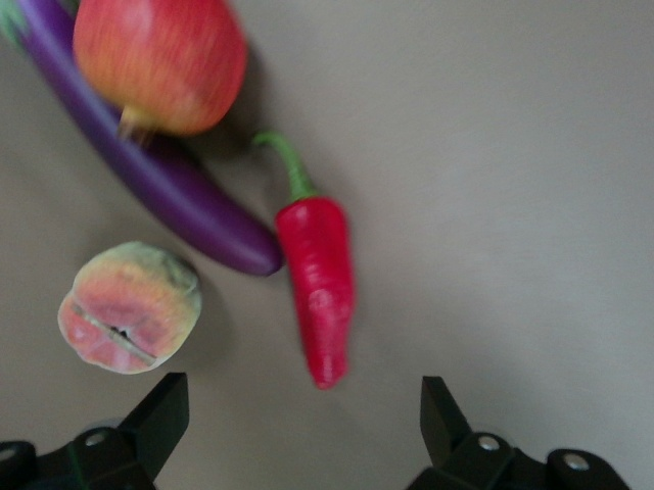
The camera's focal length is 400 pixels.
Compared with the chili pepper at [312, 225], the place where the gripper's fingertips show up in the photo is lower.
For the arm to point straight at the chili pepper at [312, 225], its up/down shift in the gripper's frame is 70 millimetres up.
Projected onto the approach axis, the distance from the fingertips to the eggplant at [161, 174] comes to 59 millimetres.
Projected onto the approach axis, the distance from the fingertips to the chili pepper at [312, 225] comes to 67 millimetres.
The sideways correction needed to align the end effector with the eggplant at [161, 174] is 81 millimetres left.
